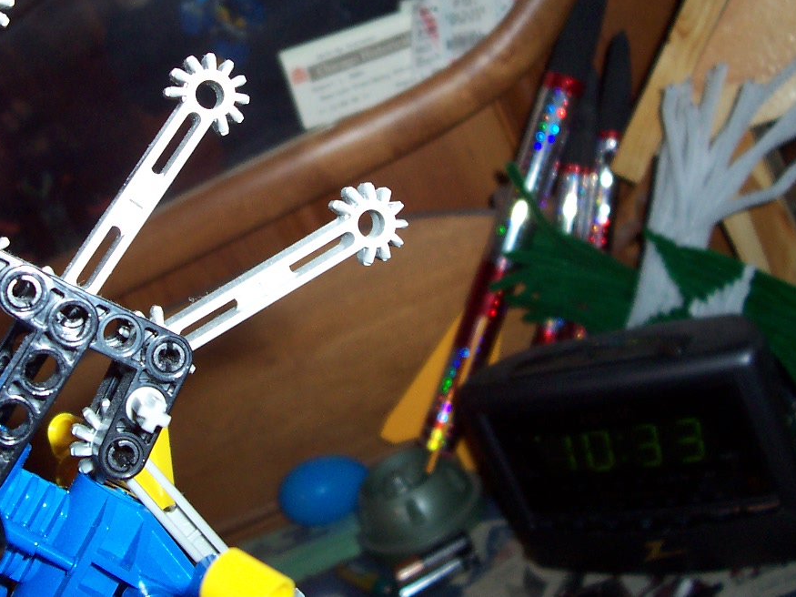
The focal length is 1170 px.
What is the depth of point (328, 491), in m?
0.73
